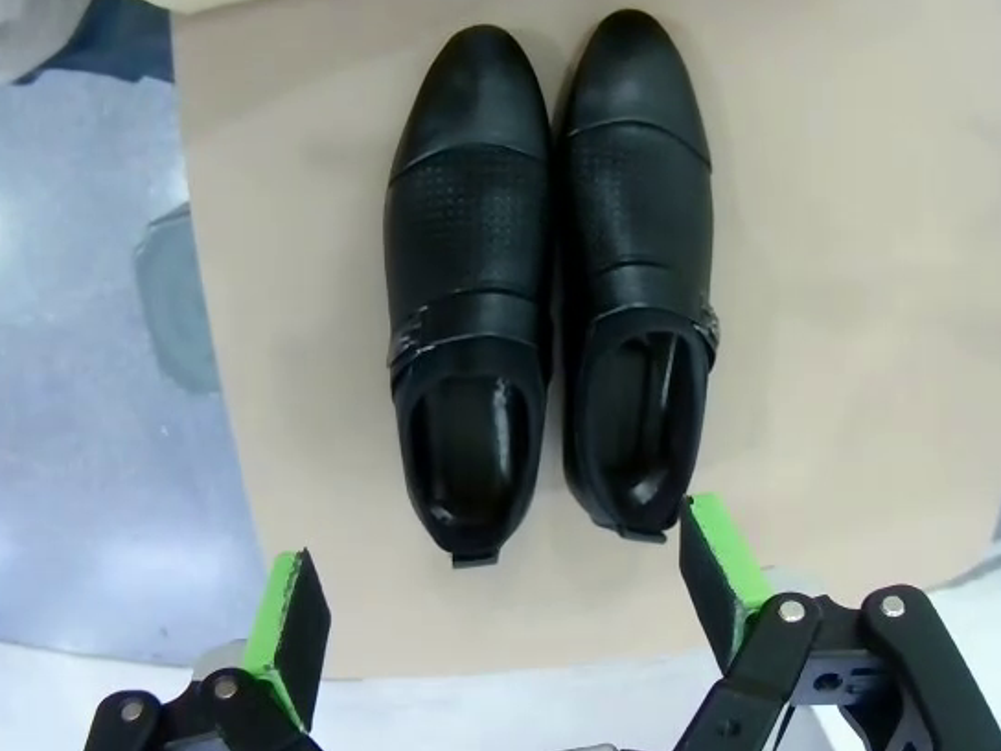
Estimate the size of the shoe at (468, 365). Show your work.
Real span ≈ 27.2 cm
Endpoints: (468, 30), (468, 566)
Apparent span = 566 − 30 = 536 px
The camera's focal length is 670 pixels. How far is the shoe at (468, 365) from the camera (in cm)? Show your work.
Depth = focal length × real span / apparent span = 670 × 27.2 / 536 = 34.0 cm
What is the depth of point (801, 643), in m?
0.078
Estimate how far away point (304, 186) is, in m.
0.371
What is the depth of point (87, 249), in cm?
130.1
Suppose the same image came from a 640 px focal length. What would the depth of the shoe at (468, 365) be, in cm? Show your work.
Depth = focal length × real span / apparent span = 640 × 27.2 / 536 = 32.5 cm
